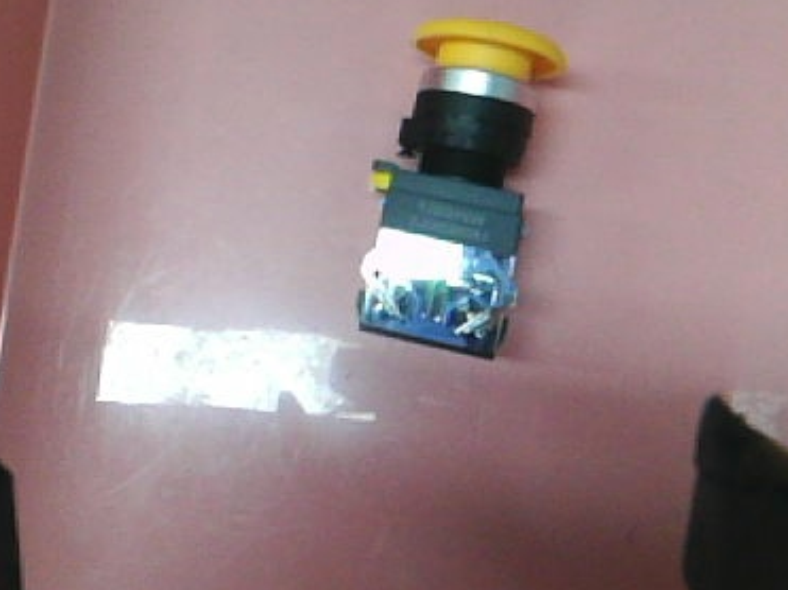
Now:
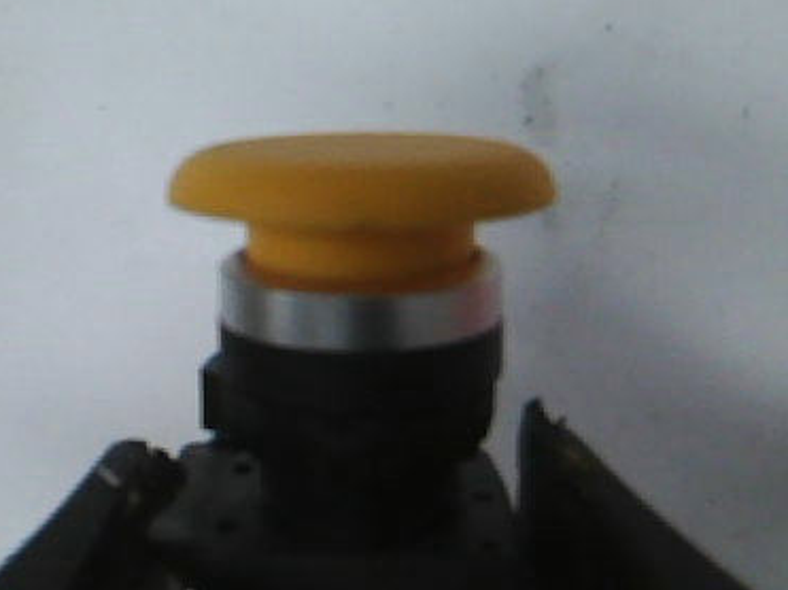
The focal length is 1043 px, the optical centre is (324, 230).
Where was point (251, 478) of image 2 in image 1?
on the gripper
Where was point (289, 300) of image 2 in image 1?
moved
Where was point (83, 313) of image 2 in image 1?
out of view
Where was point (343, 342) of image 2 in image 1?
moved
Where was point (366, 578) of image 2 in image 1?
moved
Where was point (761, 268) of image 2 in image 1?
out of view
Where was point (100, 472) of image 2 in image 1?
on the gripper
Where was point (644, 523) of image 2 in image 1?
on the gripper
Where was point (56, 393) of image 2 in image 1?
out of view
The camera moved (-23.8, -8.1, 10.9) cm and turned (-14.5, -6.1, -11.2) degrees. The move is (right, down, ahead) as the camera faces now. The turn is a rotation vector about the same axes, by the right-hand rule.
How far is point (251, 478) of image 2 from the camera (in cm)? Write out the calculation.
Match in image 1: it moves with the camera, so can't triangulate
Depth by eye: about 10.3 cm
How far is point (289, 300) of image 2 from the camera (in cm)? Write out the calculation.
Match in image 1: it moved, so can't triangulate
Depth by eye: about 9.8 cm
